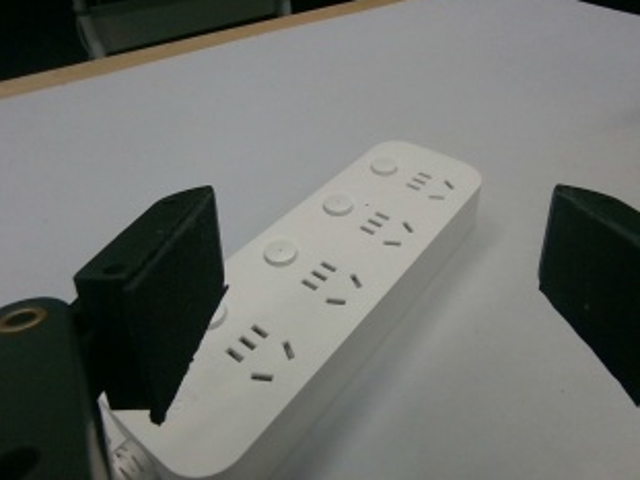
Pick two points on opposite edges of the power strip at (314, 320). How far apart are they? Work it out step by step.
Real size ≈ 7.5 cm
Endpoints: (235, 254), (363, 360)
Size in the image = √((363 - 235)² + (360 - 254)²) = 166 px
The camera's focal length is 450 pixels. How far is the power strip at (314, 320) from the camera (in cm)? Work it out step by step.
Distance from the camera = focal length · real size / size in the image = 450 · 7.5 / 166 = 20.3 cm
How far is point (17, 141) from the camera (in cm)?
35.1
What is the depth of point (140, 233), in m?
0.084
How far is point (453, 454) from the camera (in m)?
0.166
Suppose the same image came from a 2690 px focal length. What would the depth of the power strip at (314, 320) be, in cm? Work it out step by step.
Distance from the camera = focal length · real size / size in the image = 2690 · 7.5 / 166 = 121.5 cm
